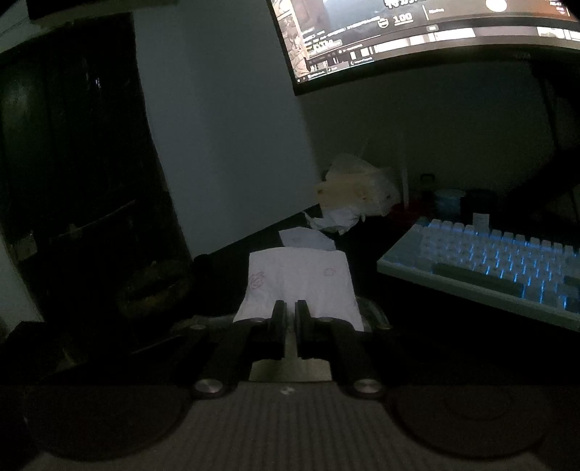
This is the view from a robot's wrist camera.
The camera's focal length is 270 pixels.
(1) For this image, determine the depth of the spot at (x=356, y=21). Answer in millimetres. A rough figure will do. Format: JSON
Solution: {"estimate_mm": 273}
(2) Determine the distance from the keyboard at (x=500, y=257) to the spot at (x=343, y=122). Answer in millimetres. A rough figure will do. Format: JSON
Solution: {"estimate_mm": 595}
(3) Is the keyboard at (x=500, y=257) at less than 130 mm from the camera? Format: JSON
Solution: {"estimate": false}
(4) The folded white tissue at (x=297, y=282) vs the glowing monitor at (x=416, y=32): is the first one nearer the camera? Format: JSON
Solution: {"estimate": true}
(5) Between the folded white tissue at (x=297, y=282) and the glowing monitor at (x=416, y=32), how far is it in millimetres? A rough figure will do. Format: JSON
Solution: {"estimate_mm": 328}
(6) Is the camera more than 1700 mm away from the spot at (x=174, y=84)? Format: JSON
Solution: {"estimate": false}
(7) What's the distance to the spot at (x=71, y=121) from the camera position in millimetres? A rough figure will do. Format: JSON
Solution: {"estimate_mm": 889}
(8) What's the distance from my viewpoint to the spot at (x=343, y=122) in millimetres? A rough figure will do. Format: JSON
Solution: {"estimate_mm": 730}
